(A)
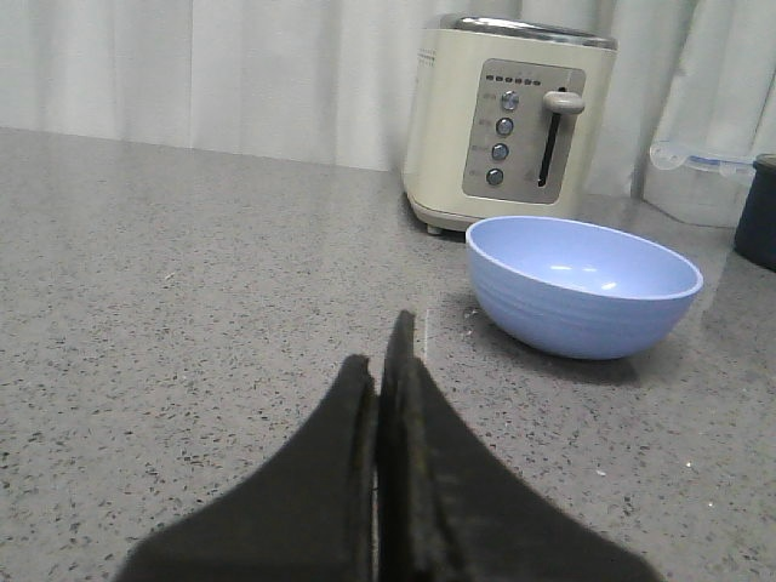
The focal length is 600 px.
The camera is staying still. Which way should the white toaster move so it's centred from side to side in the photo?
left
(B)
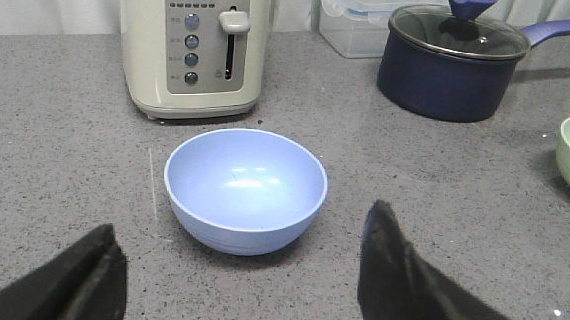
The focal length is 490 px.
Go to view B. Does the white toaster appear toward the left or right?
left
